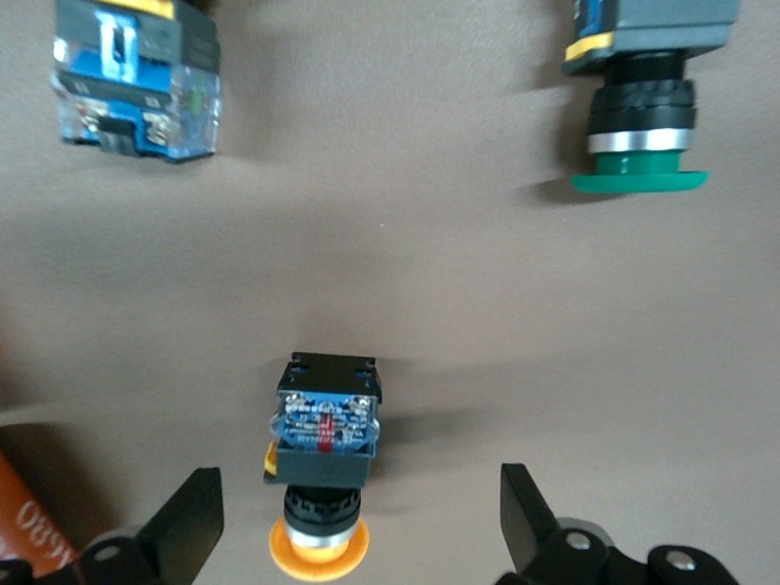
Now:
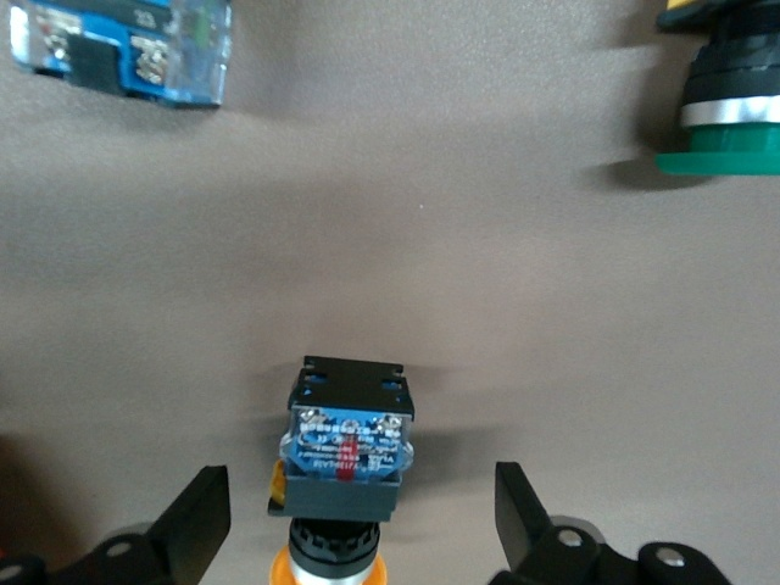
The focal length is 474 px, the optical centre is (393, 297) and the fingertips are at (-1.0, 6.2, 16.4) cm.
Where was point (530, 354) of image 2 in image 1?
[486, 345]
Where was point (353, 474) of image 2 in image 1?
[331, 447]
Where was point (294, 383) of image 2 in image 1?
[282, 374]
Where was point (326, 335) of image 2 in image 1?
[310, 335]
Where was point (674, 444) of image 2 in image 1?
[621, 422]
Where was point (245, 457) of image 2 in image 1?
[247, 439]
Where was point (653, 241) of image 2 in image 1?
[583, 246]
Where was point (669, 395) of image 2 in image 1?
[611, 379]
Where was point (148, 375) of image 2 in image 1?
[165, 372]
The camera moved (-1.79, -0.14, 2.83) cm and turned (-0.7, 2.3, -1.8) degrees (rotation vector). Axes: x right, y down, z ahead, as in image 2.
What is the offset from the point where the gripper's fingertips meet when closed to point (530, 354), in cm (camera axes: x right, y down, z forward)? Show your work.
Match in image 1: (486, 345)
Lens distortion: small
Corrected for the turn = (486, 345) rotated by (0.7, -2.3, 1.8) degrees = (465, 341)
Parallax in x = 465 - 530 = -65 px
Pixels from centre = 465 - 393 = 72 px
Depth = (focal length * move right - pixels from centre * move ahead) / parallax = (474 * (-1.79) - 72 * 2.83) / (-65) = (-848.46 - 203.76) / (-65) = -1052.22 / (-65) = 16.2 cm
Right of the camera = (x - centre x) * depth / focal length = (530 - 393) * 16.2 / 474 = 4.7 cm
Down from the camera = (y - centre y) * depth / focal length = (354 - 297) * 16.2 / 474 = 1.9 cm
Offset = (right, down, depth) - fingertips = (4.7, 1.9, 16.2) - (-1.0, 6.2, 16.4) = (5.7, -4.3, -0.2) cm
If I closed now, would that point be between the fingertips? no
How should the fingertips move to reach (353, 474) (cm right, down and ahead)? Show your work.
Match in image 1: (331, 447)
Lens distortion: small
Corrected for the turn = (331, 447) rotated by (0.7, -2.3, 1.8) degrees = (307, 439)
Parallax in x = 307 - 353 = -46 px
Pixels from centre = 307 - 393 = -86 px
Depth = (focal length * move right - pixels from centre * move ahead) / parallax = (474 * (-1.79) - (-86) * 2.83) / (-46) = (-848.46 - (-243.38)) / (-46) = -605.08 / (-46) = 13.2 cm
Right of the camera = (x - centre x) * depth / focal length = (353 - 393) * 13.2 / 474 = -1.1 cm
Down from the camera = (y - centre y) * depth / focal length = (474 - 297) * 13.2 / 474 = 4.9 cm
Offset = (right, down, depth) - fingertips = (-1.1, 4.9, 13.2) - (-1.0, 6.2, 16.4) = (-0.1, -1.3, -3.2) cm
If I closed now, would that point be between the fingertips? maybe
